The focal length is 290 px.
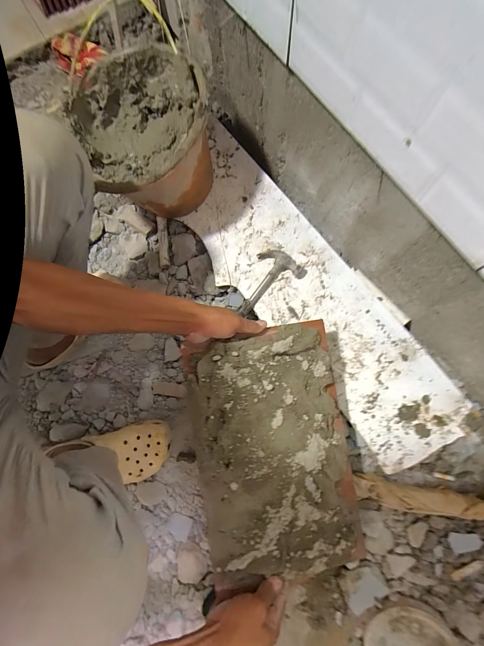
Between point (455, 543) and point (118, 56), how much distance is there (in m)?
1.098

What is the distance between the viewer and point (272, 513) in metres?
0.458

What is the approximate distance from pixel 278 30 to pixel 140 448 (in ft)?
2.470

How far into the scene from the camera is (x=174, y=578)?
57.0cm

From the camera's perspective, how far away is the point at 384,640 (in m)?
0.511

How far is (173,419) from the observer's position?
641 millimetres

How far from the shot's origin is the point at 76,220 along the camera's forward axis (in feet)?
1.304

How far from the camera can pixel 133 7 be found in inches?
29.15

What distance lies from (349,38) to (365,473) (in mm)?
655

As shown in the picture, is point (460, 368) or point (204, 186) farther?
point (204, 186)

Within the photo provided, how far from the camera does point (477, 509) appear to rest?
49.0 centimetres

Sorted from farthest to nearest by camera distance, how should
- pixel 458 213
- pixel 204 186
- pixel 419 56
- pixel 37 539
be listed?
pixel 204 186 > pixel 458 213 > pixel 419 56 > pixel 37 539

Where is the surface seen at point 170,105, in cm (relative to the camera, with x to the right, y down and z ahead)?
(-13.8, -41.6, 55.6)

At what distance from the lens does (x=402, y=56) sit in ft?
1.003

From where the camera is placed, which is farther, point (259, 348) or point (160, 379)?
point (160, 379)

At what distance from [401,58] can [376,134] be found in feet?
0.267

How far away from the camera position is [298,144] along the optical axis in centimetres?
55.9

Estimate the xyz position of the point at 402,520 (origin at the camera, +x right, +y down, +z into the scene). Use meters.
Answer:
(0.301, 0.369, 0.541)

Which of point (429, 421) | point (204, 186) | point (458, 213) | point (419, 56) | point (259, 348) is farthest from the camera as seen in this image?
point (204, 186)

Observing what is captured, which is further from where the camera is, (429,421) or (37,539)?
(429,421)

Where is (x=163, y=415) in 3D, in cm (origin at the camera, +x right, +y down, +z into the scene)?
(-17.4, 20.7, 64.6)

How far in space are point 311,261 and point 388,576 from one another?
611mm

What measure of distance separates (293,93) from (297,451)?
23.96 inches
